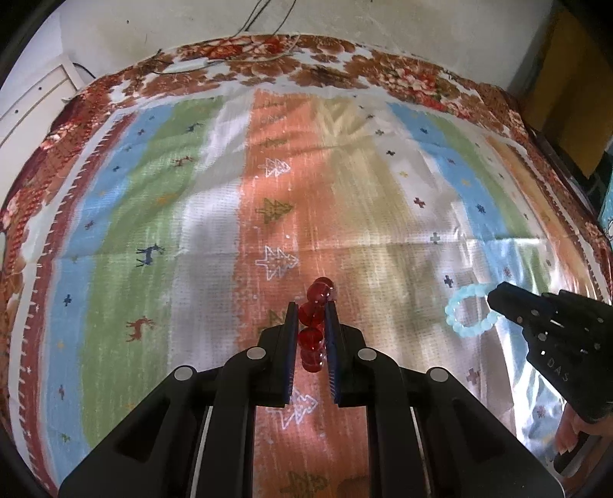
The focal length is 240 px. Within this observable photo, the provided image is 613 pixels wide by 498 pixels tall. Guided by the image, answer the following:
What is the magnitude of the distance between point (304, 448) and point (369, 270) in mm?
182

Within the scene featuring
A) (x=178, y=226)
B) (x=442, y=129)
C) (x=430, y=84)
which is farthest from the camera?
(x=430, y=84)

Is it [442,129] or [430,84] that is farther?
[430,84]

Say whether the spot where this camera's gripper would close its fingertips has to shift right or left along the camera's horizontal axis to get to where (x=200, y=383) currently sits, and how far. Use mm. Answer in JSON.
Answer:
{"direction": "left", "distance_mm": 37}

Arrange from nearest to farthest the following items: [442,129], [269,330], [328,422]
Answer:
[269,330]
[328,422]
[442,129]

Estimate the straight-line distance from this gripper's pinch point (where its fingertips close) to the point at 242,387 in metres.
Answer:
0.07

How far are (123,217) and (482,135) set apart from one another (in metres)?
0.88

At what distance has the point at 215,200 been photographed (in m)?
0.26

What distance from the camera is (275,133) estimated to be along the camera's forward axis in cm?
34.0

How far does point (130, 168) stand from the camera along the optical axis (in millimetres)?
277

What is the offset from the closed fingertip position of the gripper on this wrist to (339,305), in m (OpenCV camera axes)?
(0.027, 0.015, 0.085)

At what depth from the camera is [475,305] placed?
0.23m

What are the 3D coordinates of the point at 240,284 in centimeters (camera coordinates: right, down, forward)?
(-6.6, 3.0, 21.5)

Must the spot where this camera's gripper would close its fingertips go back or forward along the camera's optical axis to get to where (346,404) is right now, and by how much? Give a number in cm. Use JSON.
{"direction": "back", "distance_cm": 6.5}

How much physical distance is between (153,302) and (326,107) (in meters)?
0.44

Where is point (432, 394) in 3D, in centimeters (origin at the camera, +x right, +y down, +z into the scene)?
(3.8, 4.4, 5.6)

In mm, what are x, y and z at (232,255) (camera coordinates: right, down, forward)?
(-79, 2, 229)

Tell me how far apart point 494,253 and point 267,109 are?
1.496ft

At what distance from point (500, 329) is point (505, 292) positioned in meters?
0.13

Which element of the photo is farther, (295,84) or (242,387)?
(295,84)

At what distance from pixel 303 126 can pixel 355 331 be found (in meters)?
0.36

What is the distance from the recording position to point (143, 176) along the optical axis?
0.27 m

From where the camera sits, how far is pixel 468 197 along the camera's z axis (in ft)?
1.06

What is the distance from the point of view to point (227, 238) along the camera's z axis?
238 millimetres

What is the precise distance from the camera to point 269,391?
6.5cm

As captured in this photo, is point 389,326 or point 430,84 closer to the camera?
point 389,326

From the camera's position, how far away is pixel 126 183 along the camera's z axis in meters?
0.26
